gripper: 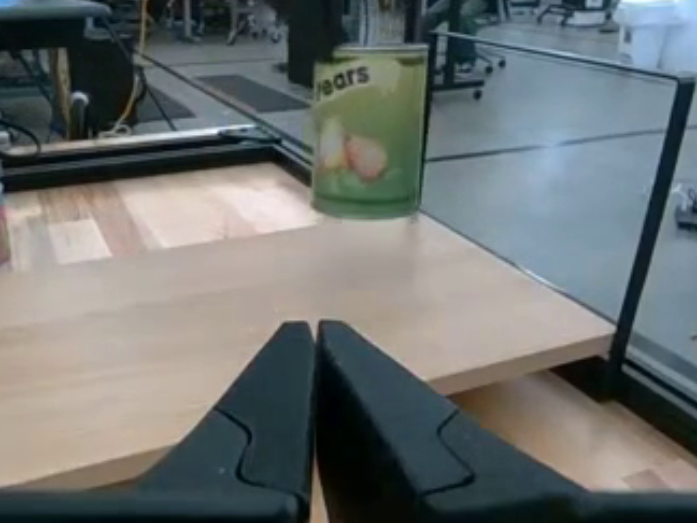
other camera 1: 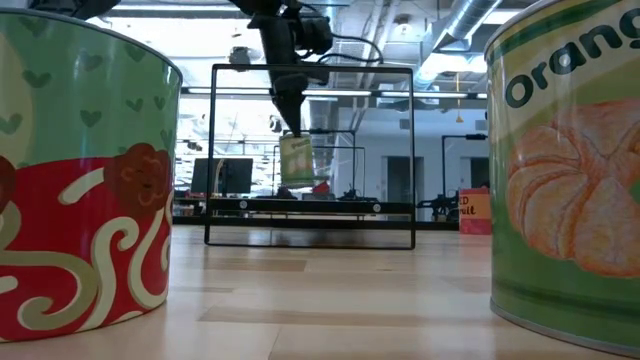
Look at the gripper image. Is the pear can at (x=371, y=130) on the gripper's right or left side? right
